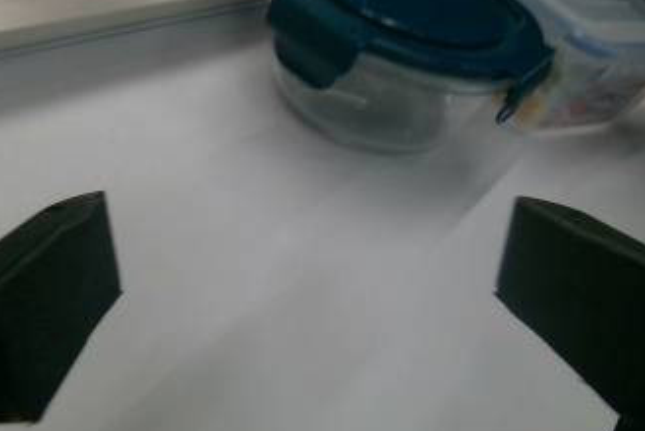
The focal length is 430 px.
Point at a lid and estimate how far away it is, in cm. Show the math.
Position in the image: (455, 30)
Edges: (268, 13), (549, 61)
Apparent size = √((549 - 268)² + (61 - 13)²) = 285 px
Real size ≈ 13.2 cm
Depth = focal length · real size / apparent size = 430 · 13.2 / 285 = 19.9 cm
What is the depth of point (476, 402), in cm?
15.4
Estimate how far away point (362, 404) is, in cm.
14.4
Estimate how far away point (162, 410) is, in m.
0.129
